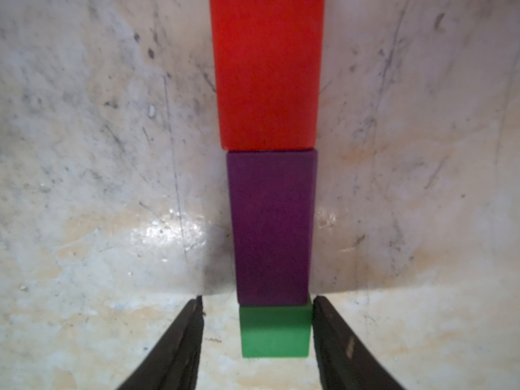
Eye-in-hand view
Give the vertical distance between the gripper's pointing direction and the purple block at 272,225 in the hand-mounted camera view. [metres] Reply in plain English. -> The up/down move of the end effector in its own frame that lines it up with the purple block at 272,225 is 0.043m up.
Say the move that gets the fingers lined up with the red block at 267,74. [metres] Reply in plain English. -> Relative to where the gripper currently aims, the red block at 267,74 lies 0.003m to the right and 0.088m up.
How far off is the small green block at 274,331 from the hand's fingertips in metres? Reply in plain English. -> The separation between the fingertips and the small green block at 274,331 measures 0.010m.
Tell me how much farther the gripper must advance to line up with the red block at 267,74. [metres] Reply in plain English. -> Only counting the approach direction, the red block at 267,74 is forward of the fingertip plane by 0.006m.
